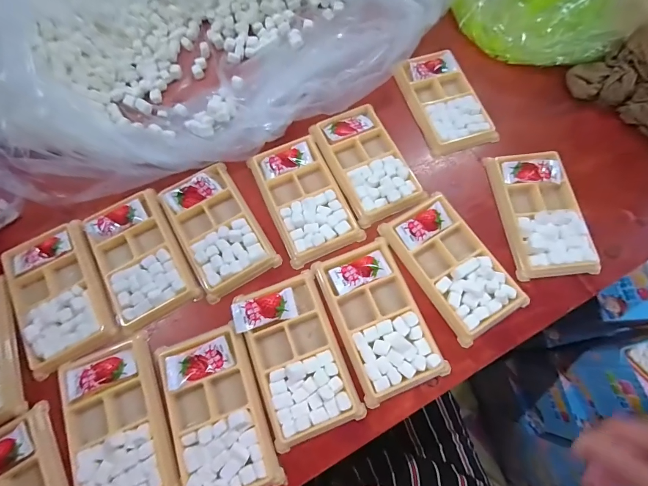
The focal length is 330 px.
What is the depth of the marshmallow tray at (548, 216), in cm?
33.3
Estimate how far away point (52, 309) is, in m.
0.31
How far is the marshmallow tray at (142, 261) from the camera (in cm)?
33.3
